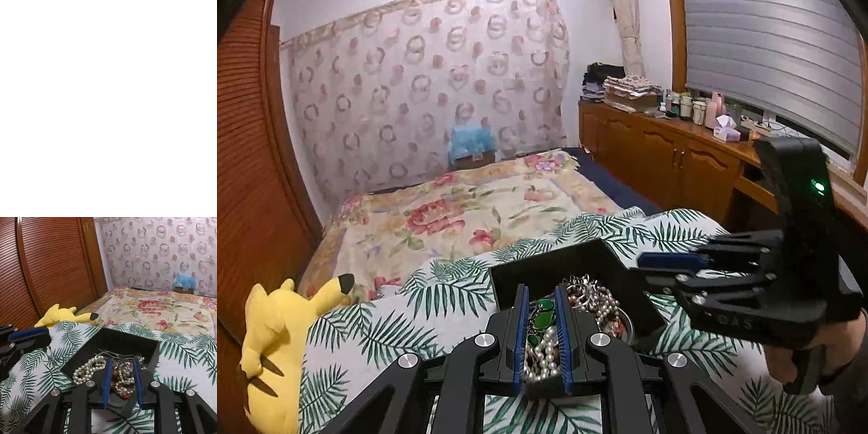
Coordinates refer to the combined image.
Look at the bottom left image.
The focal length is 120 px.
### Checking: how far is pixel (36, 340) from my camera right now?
Its depth is about 115 millimetres.

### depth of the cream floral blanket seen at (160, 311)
Approximately 883 millimetres.

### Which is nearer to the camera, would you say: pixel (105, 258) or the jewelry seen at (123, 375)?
Looks like the jewelry seen at (123, 375).

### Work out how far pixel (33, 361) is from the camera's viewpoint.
About 308 millimetres from the camera.

